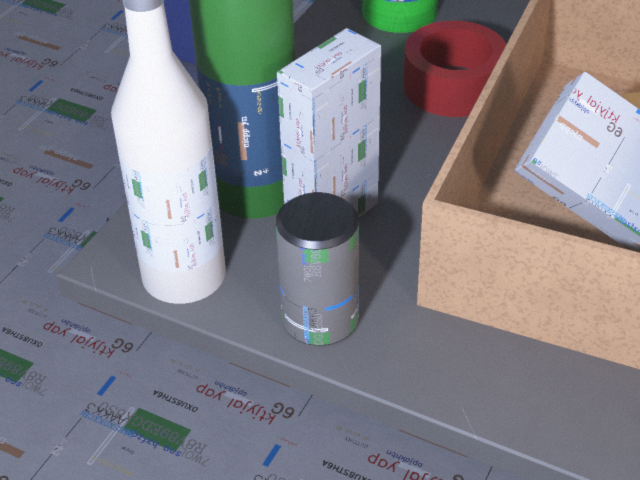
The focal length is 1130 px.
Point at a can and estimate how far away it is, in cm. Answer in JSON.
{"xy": [318, 267], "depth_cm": 89.0}
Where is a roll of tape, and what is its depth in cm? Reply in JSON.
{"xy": [449, 51], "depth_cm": 123.5}
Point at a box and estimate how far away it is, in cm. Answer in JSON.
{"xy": [332, 120], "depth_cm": 96.1}
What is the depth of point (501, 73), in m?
1.040
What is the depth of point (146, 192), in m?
0.911
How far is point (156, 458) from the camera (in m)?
1.667
